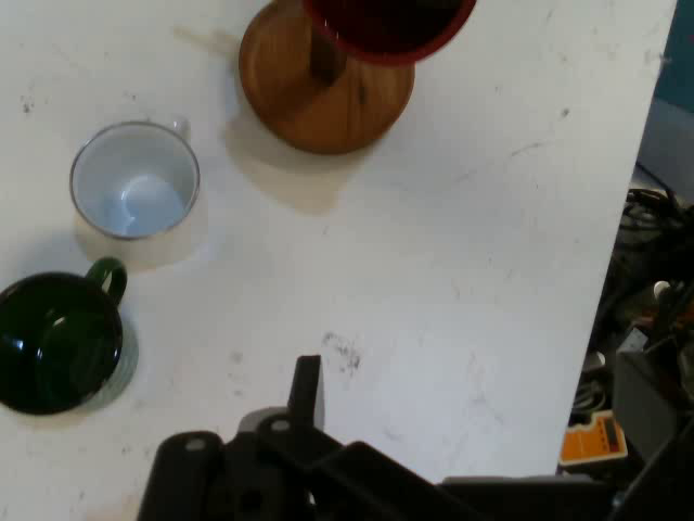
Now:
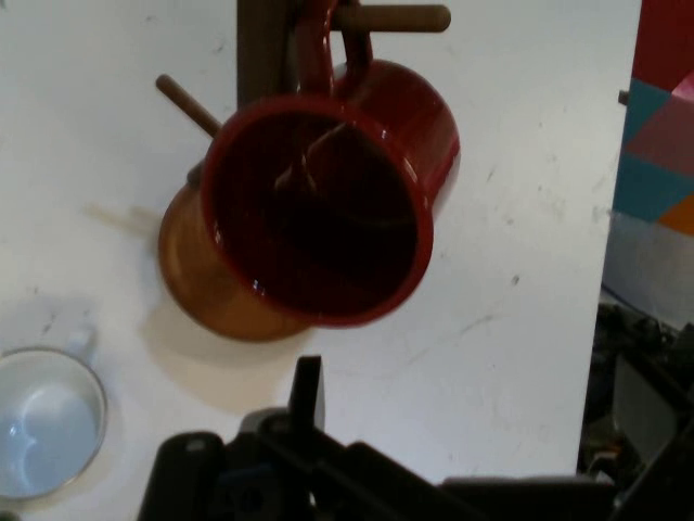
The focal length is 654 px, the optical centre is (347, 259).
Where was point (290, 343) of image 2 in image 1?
[351, 157]
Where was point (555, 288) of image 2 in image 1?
[602, 121]
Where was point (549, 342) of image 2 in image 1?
[591, 169]
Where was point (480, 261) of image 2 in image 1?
[533, 94]
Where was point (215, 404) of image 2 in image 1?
[285, 201]
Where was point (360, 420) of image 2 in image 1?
[412, 224]
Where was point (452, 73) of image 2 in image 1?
out of view
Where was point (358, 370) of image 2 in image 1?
[412, 183]
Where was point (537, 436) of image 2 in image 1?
[571, 248]
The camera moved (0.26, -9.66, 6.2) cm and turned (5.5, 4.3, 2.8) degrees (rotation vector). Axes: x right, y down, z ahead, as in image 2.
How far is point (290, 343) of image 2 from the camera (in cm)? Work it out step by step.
Same point in image 1: (351, 157)
Lens distortion: small
Corrected for the turn = (351, 157) rotated by (-5.5, -4.3, -2.8) degrees = (299, 221)
Disparity in y = 221 − 343 = -122 px
Pixels from centre = 221 − 259 = -38 px
Depth = (focal length × move down − pixels from centre × move ahead) / disparity = (654 × (-9.66) − (-38) × 6.2) / (-122) = (-6317.64 − (-235.6)) / (-122) = -6082.04 / (-122) = 49.9 cm
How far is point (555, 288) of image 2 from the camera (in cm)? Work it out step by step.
Same point in image 1: (602, 121)
Lens distortion: small
Corrected for the turn = (602, 121) rotated by (-5.5, -4.3, -2.8) degrees = (538, 178)
Disparity in y = 178 − 288 = -110 px
Pixels from centre = 178 − 259 = -81 px
Depth = (focal length × move down − pixels from centre × move ahead) / disparity = (654 × (-9.66) − (-81) × 6.2) / (-110) = (-6317.64 − (-502.2)) / (-110) = -5815.44 / (-110) = 52.9 cm
